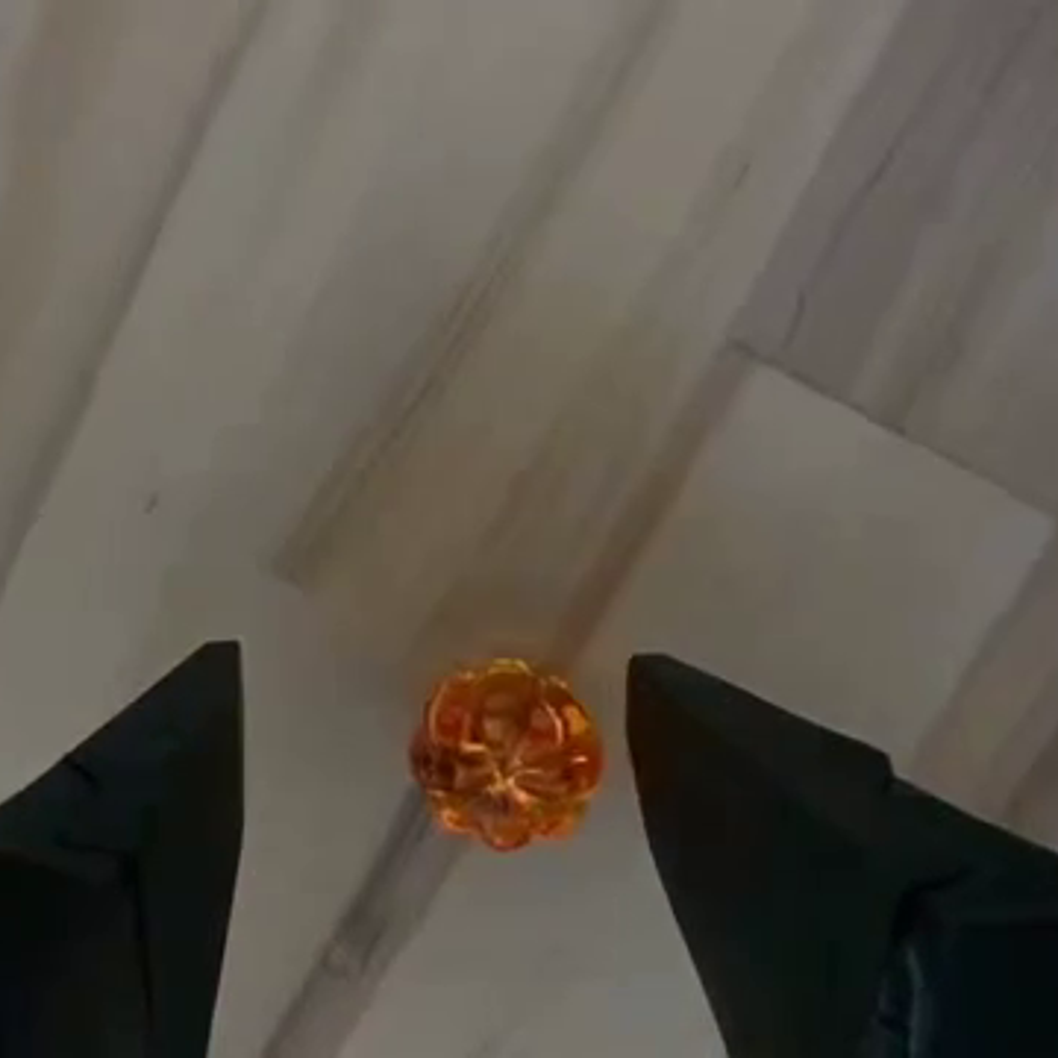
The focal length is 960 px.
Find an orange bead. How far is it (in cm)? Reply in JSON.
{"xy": [504, 747], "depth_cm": 11.6}
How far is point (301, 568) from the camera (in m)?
0.120
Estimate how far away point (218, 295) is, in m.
0.116
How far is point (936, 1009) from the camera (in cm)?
6.2
